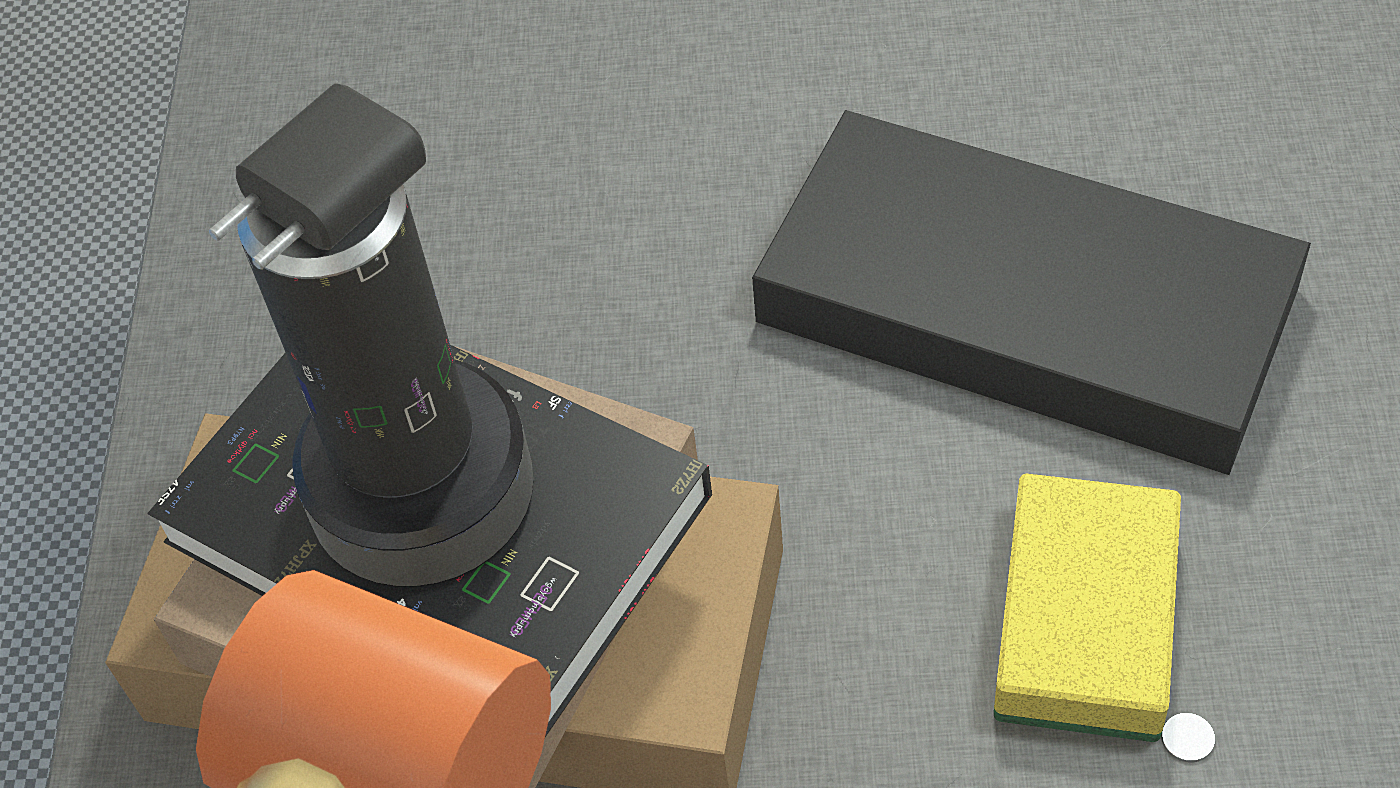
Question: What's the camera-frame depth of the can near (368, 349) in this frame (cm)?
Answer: 64.3 cm

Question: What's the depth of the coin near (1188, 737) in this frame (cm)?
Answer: 80.1 cm

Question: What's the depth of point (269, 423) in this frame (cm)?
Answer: 78.4 cm

